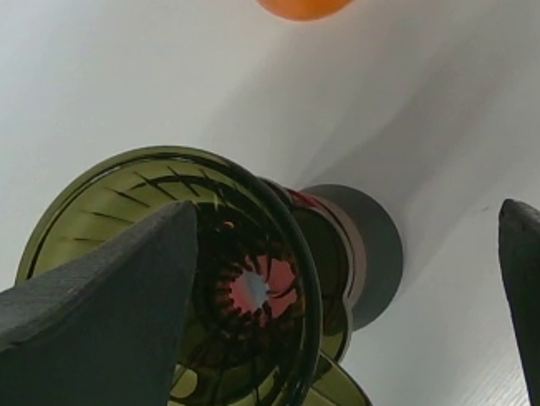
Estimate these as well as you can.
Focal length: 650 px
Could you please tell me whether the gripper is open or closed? It is open.
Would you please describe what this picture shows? A wrist or gripper camera looks down on a translucent olive-green, cone-shaped dripper with ribs inside, with dark gripper fingers at the left and right edges, a rounded grey-rimmed object beside it and part of an orange object at the top.
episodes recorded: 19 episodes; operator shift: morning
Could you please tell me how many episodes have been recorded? So far, 19 episodes have been recorded.
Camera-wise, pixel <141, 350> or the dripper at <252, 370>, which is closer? pixel <141, 350>
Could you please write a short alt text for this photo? A translucent green ribbed dripper near dark gripper fingers on a white surface.
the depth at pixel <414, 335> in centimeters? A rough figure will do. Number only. 39
